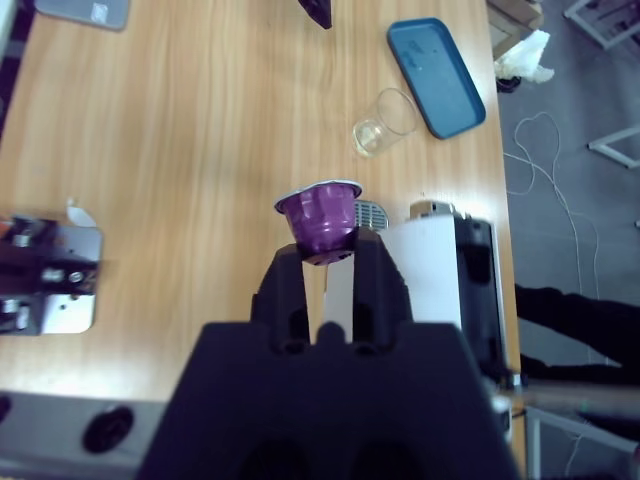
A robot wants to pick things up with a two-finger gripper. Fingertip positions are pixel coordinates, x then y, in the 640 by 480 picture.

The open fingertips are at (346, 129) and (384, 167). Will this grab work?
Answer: No

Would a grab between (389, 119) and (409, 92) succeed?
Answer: Yes

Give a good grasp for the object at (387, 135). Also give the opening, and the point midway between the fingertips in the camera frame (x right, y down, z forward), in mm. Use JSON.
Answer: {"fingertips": [[382, 89], [419, 131]], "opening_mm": 87, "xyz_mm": [115, -227, 468]}

